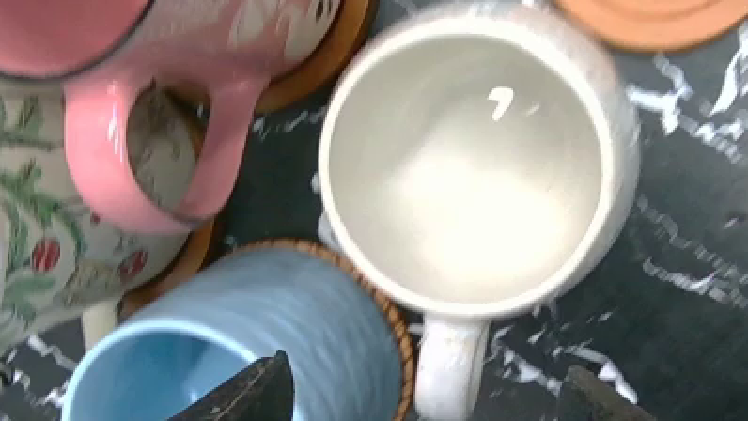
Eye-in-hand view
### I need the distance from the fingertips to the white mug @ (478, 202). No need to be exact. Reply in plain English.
Distance from the fingertips to the white mug @ (478, 202): 8 cm.

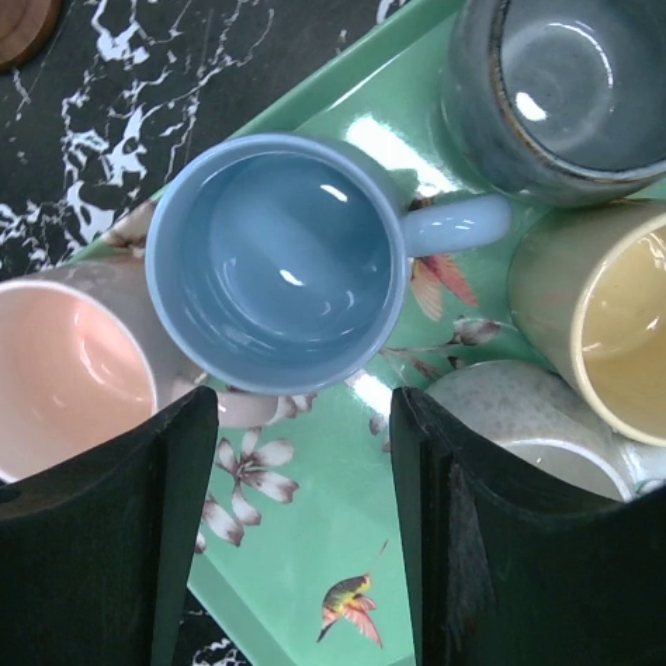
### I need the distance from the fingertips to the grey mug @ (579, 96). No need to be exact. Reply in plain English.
Distance from the fingertips to the grey mug @ (579, 96): 19 cm.

